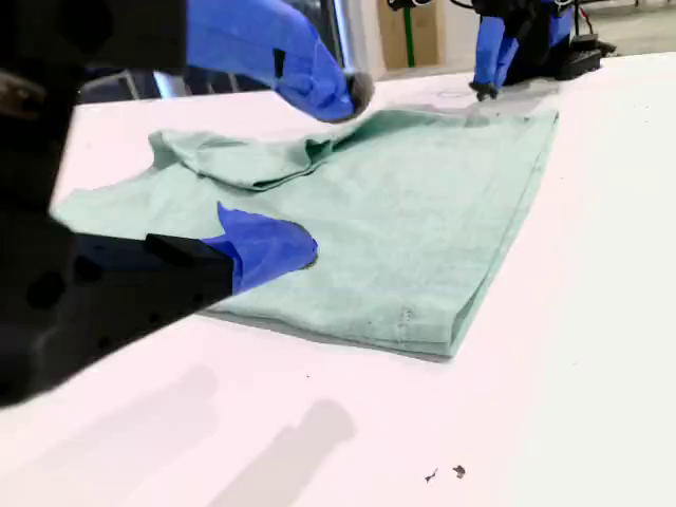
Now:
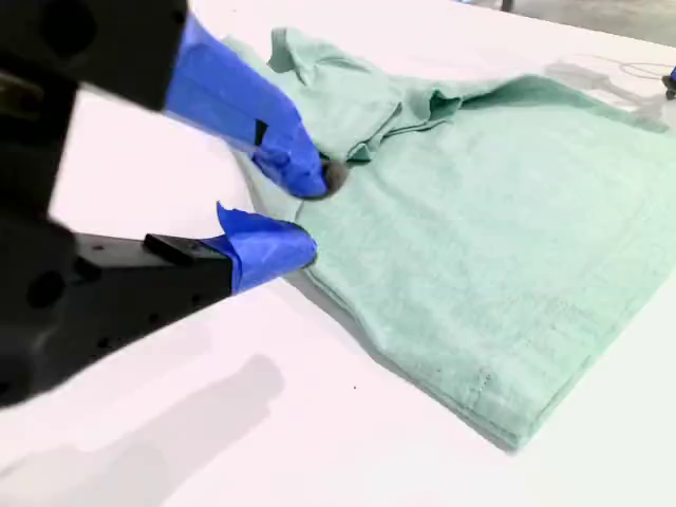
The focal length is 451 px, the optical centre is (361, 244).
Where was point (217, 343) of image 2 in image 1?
[151, 383]
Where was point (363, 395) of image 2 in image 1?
[307, 369]
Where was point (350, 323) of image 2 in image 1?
[277, 324]
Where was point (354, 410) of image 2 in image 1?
[301, 383]
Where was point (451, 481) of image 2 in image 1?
[403, 399]
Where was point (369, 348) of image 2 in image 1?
[300, 335]
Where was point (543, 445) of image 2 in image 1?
[468, 346]
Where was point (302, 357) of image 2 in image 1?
[240, 363]
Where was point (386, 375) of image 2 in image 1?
[322, 348]
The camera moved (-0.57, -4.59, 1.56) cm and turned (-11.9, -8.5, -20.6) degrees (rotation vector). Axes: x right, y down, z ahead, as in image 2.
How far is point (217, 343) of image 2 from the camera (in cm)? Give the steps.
Same point in image 1: (151, 383)
Lens distortion: too large to triangulate
Estimated depth ≈ 16.6 cm
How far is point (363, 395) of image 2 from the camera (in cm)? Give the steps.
Same point in image 1: (307, 369)
Lens distortion: too large to triangulate
Estimated depth ≈ 15.2 cm
